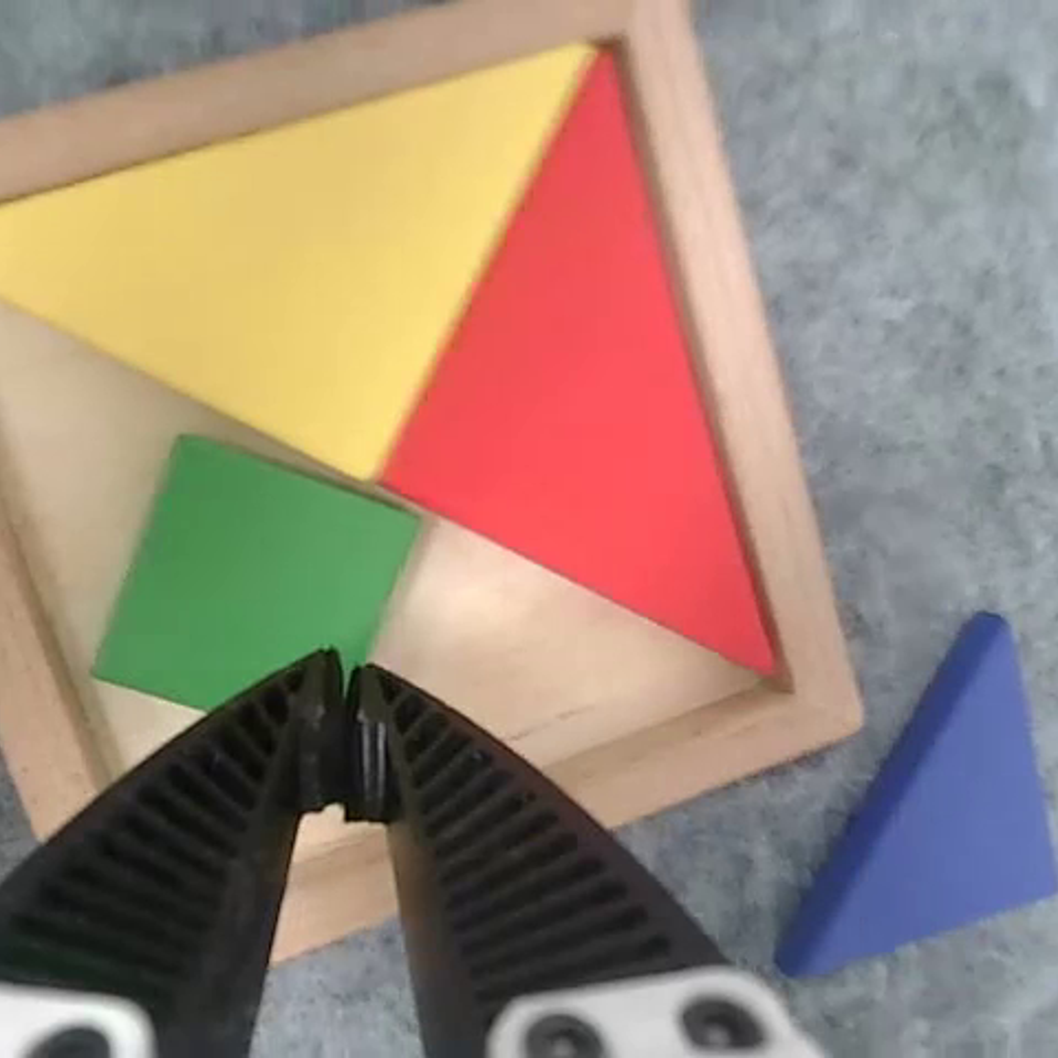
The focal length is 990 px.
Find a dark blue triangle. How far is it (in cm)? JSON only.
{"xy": [931, 816], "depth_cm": 16.1}
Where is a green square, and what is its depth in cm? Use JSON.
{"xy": [258, 574], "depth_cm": 13.7}
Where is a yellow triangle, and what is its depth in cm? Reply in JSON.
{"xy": [267, 245], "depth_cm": 13.4}
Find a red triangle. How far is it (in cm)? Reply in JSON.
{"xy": [578, 417], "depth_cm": 14.5}
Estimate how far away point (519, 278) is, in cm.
14.1
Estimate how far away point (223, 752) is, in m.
0.11
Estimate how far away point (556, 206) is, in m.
0.14
